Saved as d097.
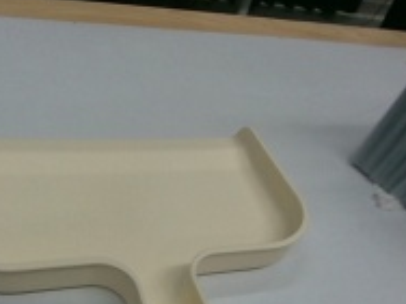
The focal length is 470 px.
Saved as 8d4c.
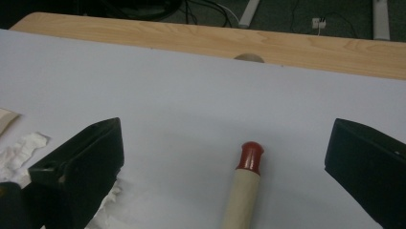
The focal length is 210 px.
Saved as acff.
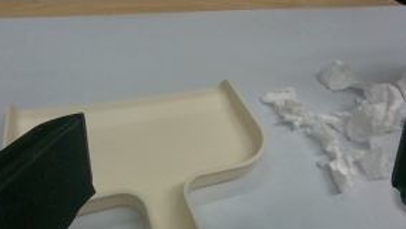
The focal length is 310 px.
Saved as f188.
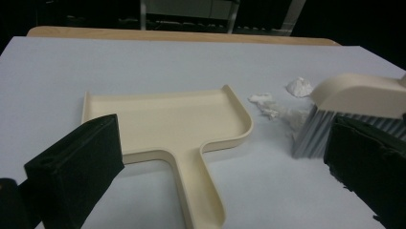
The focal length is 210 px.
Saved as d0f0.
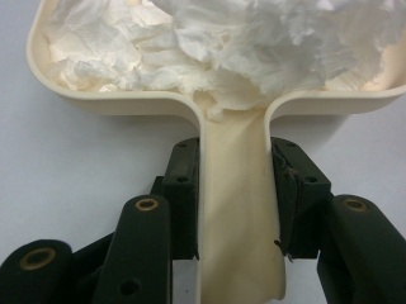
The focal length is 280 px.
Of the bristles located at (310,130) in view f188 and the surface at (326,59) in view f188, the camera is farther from the surface at (326,59) in view f188.
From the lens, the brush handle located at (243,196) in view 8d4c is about 18 cm away.
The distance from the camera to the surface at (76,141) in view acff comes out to 8 cm.
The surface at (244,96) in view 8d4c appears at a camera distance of 26 cm.
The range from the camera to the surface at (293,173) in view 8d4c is 20 cm.
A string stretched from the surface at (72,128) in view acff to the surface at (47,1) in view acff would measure 42 cm.
